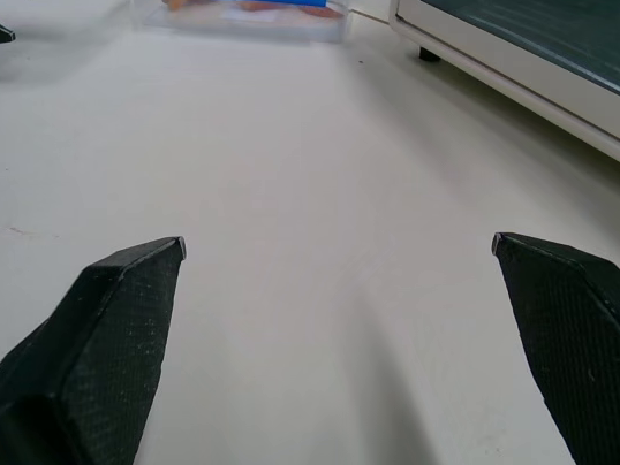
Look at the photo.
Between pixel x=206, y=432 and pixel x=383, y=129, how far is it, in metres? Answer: 0.203 metres
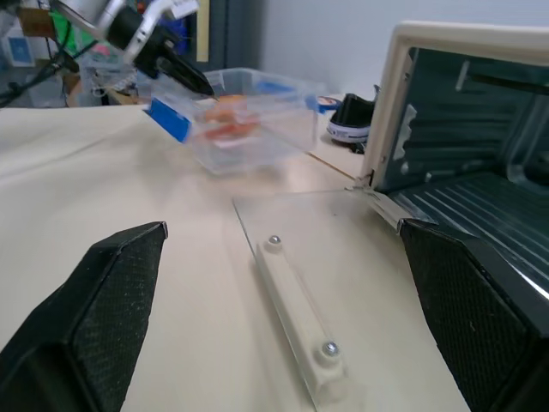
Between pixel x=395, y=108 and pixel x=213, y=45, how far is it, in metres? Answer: 0.861 metres
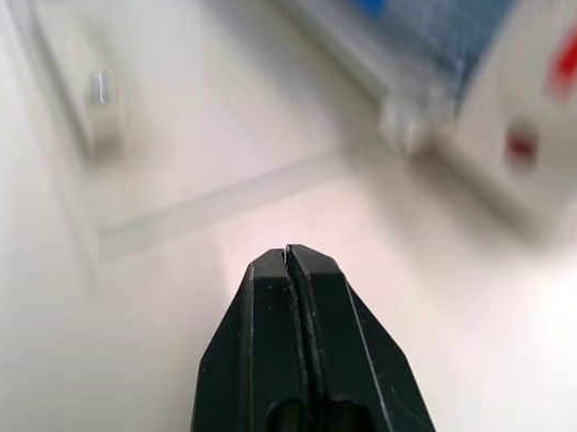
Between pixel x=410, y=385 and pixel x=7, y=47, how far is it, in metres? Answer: 0.271 metres
